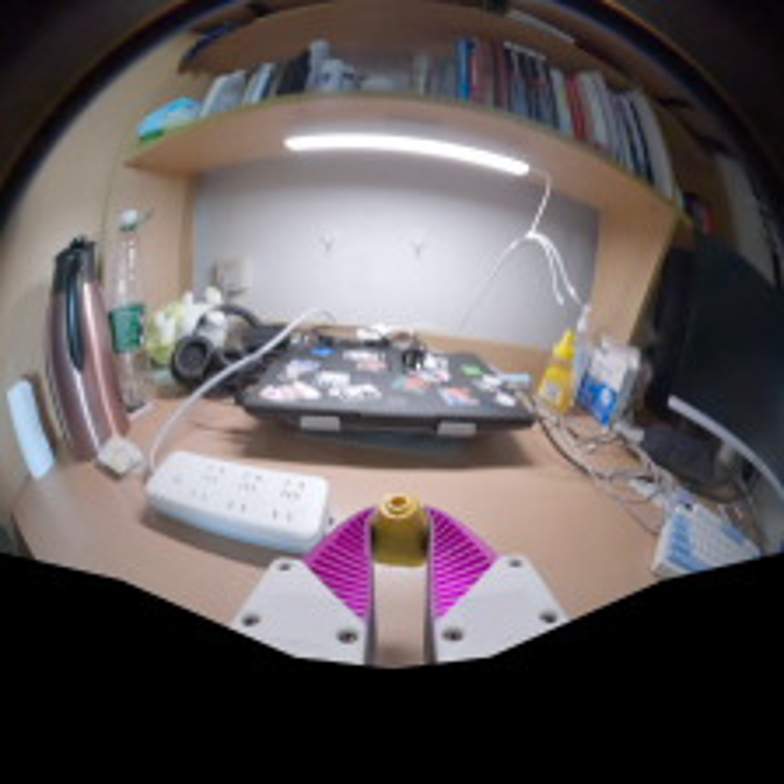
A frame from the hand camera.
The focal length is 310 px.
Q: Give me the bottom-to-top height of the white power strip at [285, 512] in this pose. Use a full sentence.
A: In this pose, the height of the white power strip at [285, 512] is 3.1 centimetres.
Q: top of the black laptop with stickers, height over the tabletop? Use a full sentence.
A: Measured up from the tabletop, the highest point of the black laptop with stickers is at 6.2 centimetres.
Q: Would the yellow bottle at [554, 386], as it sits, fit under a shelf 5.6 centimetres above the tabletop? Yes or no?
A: no
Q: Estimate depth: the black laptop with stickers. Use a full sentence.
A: The black laptop with stickers sits 37.6 centimetres from the camera.
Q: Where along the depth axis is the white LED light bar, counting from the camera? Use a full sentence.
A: The range from the camera to the white LED light bar is 33.3 centimetres.
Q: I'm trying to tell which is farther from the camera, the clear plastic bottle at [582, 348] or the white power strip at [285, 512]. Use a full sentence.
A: Between the clear plastic bottle at [582, 348] and the white power strip at [285, 512], the one lying at greater depth is the clear plastic bottle.
